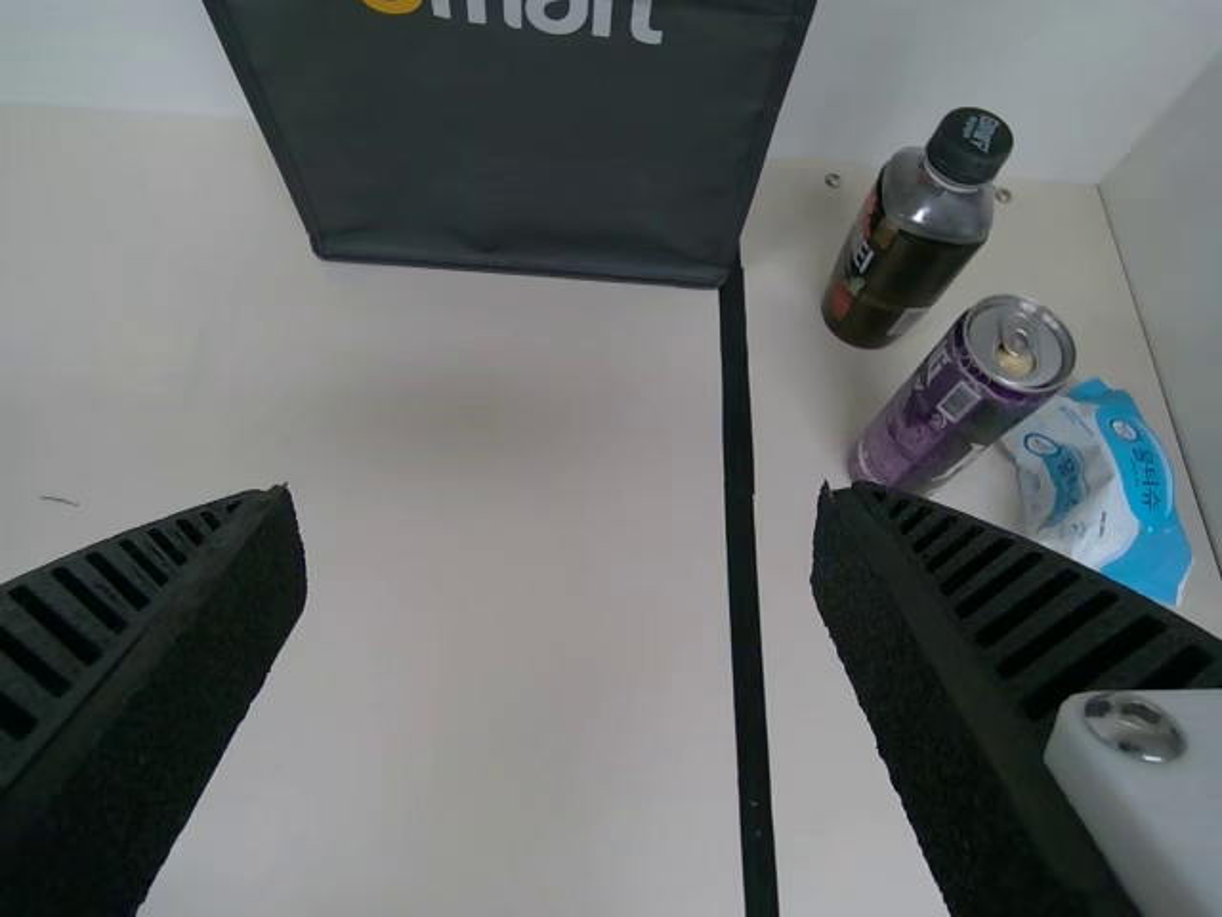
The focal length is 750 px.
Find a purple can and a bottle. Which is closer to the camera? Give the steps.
Purple can: at (1007, 354), depth ~ 35.4 cm
Bottle: at (923, 224), depth ~ 42.3 cm
Compare the depths: 35.4 < 42.3
Closer to the camera: purple can
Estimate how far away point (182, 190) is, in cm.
54.4
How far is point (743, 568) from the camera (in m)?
0.454
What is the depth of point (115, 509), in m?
0.441
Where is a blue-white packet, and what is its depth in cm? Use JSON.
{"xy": [1096, 486], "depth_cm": 42.7}
